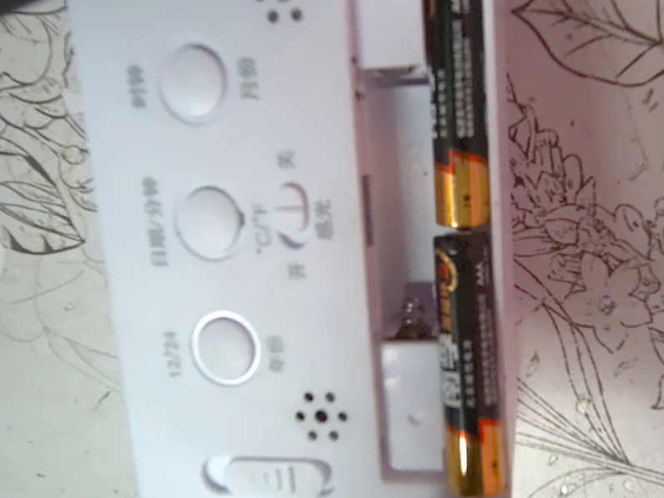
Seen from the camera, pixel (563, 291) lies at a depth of 13.4 cm.
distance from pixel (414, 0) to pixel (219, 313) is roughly 6.2 cm
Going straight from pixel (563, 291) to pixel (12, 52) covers 15.8 cm.
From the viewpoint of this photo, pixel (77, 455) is 19.0 cm away.
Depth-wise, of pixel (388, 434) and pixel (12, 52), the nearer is pixel (388, 434).
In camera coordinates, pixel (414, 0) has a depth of 9.0 cm.
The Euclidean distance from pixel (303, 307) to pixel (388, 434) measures 2.7 cm.
